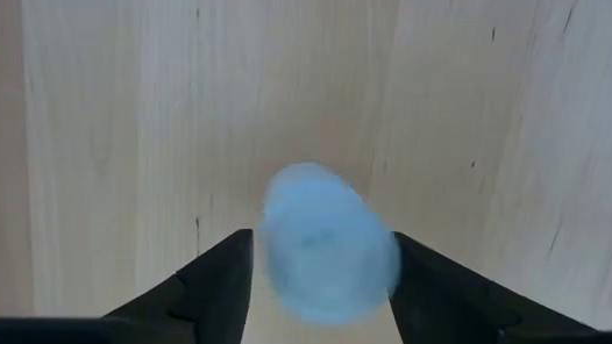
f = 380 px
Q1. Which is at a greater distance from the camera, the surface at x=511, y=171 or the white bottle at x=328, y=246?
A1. surface at x=511, y=171

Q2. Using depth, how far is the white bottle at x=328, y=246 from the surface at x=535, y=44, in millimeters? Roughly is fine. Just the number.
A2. 105

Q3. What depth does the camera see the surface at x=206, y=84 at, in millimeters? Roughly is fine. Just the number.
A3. 143

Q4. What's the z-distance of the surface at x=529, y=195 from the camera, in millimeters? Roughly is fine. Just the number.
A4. 147

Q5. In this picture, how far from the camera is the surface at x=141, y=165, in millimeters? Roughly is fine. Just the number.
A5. 149

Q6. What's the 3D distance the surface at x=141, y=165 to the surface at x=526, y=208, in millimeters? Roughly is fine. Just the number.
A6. 153

